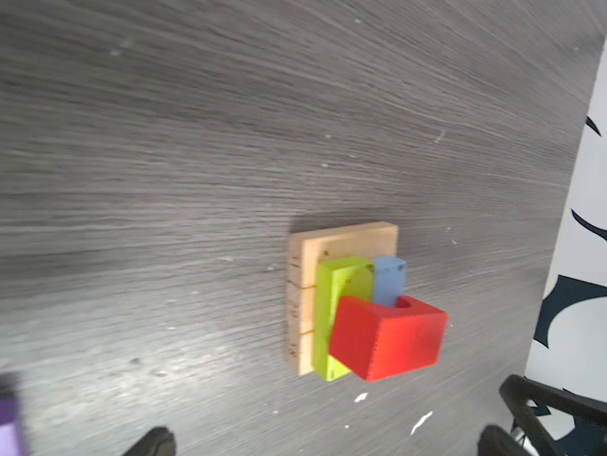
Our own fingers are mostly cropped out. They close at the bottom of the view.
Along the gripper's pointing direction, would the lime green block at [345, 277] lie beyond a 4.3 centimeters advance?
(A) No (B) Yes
B
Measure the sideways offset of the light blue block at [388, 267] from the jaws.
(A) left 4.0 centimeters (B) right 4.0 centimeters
B
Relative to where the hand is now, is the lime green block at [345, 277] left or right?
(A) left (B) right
B
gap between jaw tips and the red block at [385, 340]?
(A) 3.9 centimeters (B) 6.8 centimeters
B
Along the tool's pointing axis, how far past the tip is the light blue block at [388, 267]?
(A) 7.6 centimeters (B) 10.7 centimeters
B
